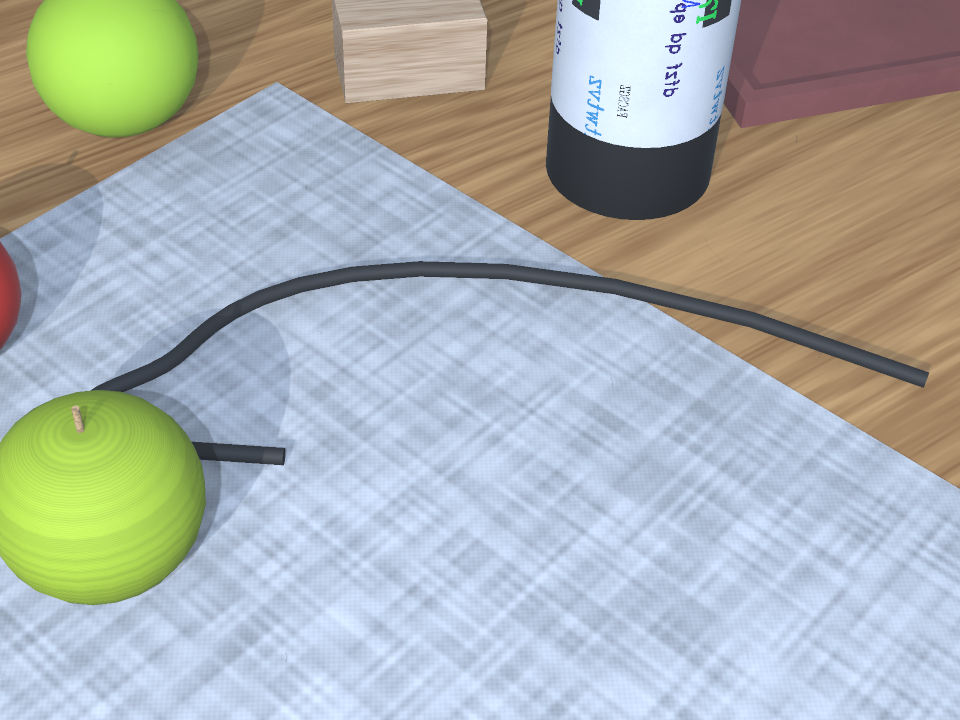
point <765, 495> vs the block at <409, 47> nearer ... Point <765, 495>
lens-to-point <820, 121> distance ... 73 cm
camera-to-point <659, 48> distance ... 61 cm
lens-to-point <41, 571> distance ... 48 cm
point <257, 633> depth value ... 51 cm
point <72, 23> range from camera ... 65 cm
